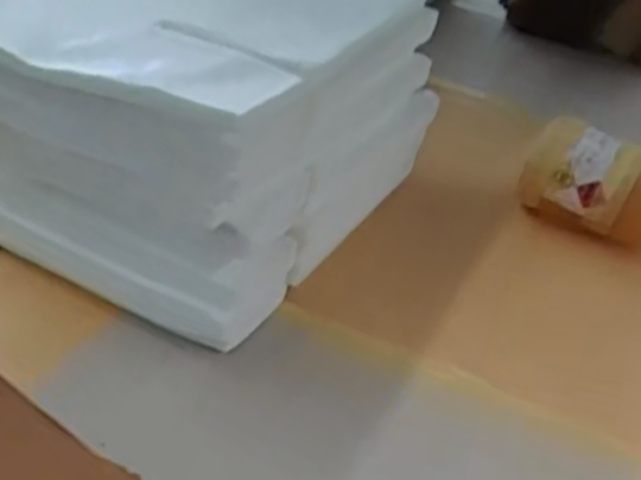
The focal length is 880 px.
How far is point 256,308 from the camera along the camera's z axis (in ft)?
1.44

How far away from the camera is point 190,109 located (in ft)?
1.22

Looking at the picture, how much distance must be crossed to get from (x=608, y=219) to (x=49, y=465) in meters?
0.39

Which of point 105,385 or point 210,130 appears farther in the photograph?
point 105,385

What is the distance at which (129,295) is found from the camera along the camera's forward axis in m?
0.45

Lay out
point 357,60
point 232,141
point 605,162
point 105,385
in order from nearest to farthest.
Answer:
1. point 232,141
2. point 105,385
3. point 357,60
4. point 605,162

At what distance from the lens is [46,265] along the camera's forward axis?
0.47 metres

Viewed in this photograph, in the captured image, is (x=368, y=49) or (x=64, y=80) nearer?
(x=64, y=80)

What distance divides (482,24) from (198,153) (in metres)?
0.63

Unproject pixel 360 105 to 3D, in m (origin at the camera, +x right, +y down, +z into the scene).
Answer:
(0.023, -0.079, 0.515)

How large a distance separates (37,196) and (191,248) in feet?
0.30

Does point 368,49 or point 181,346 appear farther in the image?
point 368,49

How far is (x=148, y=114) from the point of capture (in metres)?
0.39

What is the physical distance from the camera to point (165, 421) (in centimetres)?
41.3

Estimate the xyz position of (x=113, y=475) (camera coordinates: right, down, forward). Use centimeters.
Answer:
(-8.2, 9.3, 35.0)

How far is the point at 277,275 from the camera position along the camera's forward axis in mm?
458

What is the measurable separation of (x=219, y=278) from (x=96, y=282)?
7.6 cm

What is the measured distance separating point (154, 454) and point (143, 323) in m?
0.08

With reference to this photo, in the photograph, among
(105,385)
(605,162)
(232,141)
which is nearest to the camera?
(232,141)

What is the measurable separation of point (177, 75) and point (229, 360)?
0.14 m

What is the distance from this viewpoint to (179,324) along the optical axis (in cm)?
44.0

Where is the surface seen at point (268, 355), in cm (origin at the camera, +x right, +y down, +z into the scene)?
(-2.7, 5.9, 45.3)

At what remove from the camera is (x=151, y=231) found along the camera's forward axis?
1.398ft
